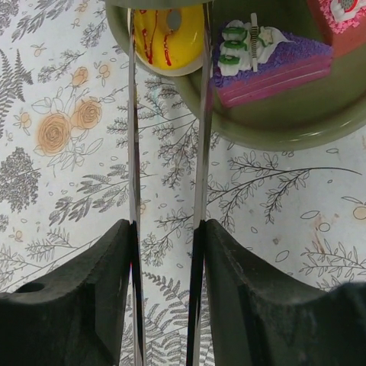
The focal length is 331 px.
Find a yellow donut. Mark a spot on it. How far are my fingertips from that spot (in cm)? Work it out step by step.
Where the fingertips would meet: pixel (167, 227), depth ≈ 14.9 cm
Yellow donut: pixel (169, 34), depth ≈ 17.9 cm
Ahead = object depth - fingertip depth = 17.9 - 14.9 = 3.0 cm
Right of the fingertips ≈ 0.1 cm
Down from the fingertips ≈ -10.1 cm
Straight-line distance = √(ahead² + right² + down²) = √(3.0² + 0.1² + (-10.1)²) = 10.5 cm
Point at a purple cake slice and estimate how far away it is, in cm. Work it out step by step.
Position in the image: (270, 62)
Edge pixels: (213, 68), (317, 40)
Span in the image = √((317 - 213)² + (68 - 40)²) = 108 px
Actual span ≈ 6.1 cm
Distance = focal length · actual span / span in the image = 331 · 6.1 / 108 = 18.7 cm
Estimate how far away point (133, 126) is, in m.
0.265
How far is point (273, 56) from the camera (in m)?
0.193
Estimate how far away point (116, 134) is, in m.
0.277
